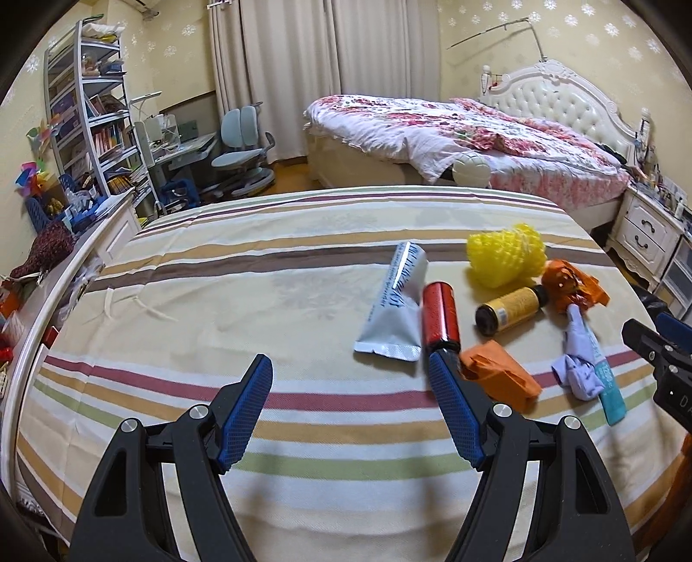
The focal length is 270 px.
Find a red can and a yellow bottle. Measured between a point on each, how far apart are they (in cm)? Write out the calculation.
Red can: at (439, 316), depth ~ 16.2 cm
Yellow bottle: at (511, 308), depth ~ 15.9 cm
Gap in the image plane ~ 5.5 cm
Depth gap = 16.2 - 15.9 = 0.3 cm
Distance = sqrt(gap in the image plane**2 + depth gap**2) = sqrt(5.5**2 + 0.3**2) = 5.5 cm
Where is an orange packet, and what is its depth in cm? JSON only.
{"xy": [501, 378], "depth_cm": 12.8}
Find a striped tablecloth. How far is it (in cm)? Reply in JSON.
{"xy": [258, 276], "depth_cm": 23.8}
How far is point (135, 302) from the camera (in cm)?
22.2
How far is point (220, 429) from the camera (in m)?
0.066
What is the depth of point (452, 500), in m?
0.096
